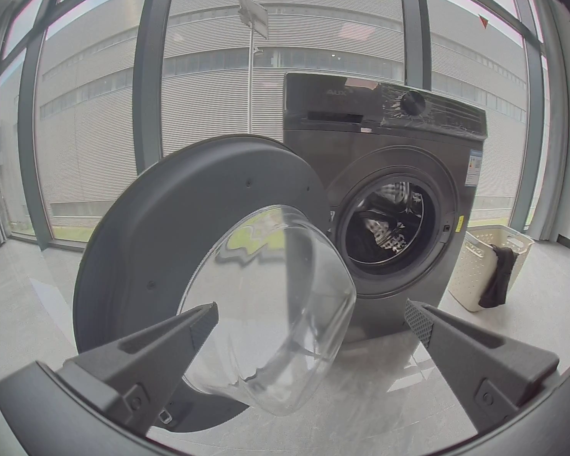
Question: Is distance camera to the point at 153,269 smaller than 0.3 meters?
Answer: Yes.

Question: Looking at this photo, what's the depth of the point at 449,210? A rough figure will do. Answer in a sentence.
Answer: The distance between the lens and the point at 449,210 is 0.46 meters.

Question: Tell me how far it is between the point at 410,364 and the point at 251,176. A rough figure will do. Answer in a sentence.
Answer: Measured in 3D, the distance from the point at 410,364 to the point at 251,176 is 0.80 meters.

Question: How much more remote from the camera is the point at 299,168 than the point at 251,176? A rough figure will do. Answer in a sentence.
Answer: The range offset of the point at 299,168 beyond the point at 251,176 is 0.07 meters.

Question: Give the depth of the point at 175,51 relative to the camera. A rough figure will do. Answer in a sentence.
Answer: The scene depth at the point at 175,51 is 0.77 meters.

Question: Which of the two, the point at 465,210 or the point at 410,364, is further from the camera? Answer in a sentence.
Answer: Looking at the point at 465,210 and the point at 410,364, the one further back is the point at 410,364.

